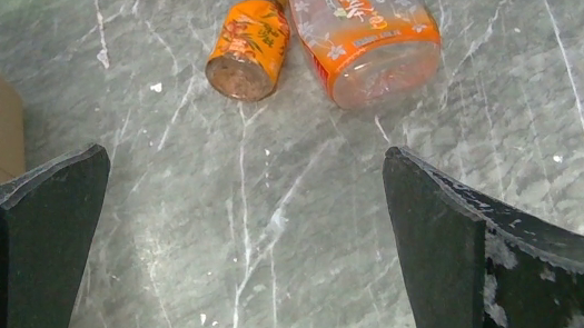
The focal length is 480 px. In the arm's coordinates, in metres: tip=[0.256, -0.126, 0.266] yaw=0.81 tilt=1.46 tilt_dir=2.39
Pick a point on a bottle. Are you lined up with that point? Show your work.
Bottle: pixel (364, 22)
Where the gripper would land if lowered vertically: (299, 300)
Offset right in the image ≈ 0.065 m
Offset up in the image ≈ 0.201 m
Image right, in the arm's axes = (cos(yaw), sin(yaw)) = (cos(0.81), sin(0.81)) = (0.689, 0.724)
Image up, in the arm's axes = (-sin(yaw), cos(yaw)) = (-0.724, 0.689)
Move = offset right * image right + offset up * image up = 0.065 * (0.689, 0.724) + 0.201 * (-0.724, 0.689) = (-0.101, 0.186) m
New position = tip + move = (0.256, -0.126) + (-0.101, 0.186) = (0.155, 0.060) m
Distance to move = sqrt((-0.101)^2 + 0.186^2) = 0.212 m
Lined up (within 0.02 m)? 0.212 >= 0.02, so no
